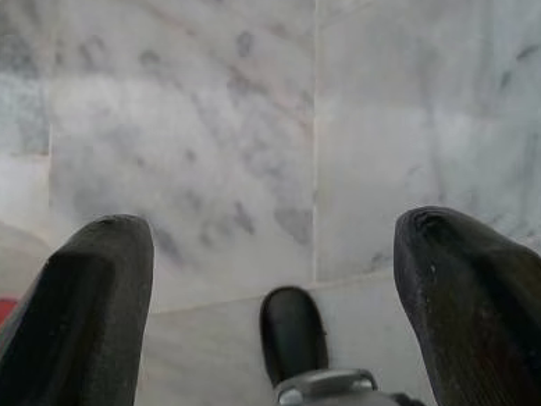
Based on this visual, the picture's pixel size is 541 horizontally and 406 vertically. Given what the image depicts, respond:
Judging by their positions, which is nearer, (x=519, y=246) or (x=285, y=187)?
(x=519, y=246)

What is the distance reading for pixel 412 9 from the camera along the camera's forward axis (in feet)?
2.255

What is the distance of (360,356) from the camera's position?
2.183 ft

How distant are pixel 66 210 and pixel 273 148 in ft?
0.862

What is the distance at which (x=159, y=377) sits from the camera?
0.661 m

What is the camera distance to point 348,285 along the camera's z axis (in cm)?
67.0

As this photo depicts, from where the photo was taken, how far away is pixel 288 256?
67.0 centimetres

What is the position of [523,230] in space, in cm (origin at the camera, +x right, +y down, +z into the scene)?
(29.8, 3.2, 68.7)

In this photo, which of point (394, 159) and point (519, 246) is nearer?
point (519, 246)

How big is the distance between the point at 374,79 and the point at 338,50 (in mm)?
56

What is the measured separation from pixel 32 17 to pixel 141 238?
27.19 inches

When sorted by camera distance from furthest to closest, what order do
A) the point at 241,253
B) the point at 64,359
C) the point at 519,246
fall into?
the point at 241,253 > the point at 519,246 > the point at 64,359

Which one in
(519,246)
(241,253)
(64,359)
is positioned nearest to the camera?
(64,359)

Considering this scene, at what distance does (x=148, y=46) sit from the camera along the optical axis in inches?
26.75

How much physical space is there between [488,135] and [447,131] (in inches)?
1.97

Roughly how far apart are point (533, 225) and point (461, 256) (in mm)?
670

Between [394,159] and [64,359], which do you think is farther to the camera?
[394,159]

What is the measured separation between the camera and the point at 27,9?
2.238 ft

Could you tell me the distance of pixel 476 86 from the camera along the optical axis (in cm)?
68.9

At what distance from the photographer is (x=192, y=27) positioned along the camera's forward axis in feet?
2.232

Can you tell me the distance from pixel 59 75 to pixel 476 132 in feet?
1.678

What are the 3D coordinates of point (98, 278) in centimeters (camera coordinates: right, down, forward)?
(-2.2, 1.0, 7.1)

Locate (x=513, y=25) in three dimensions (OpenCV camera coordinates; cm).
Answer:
(29.2, -21.4, 69.2)
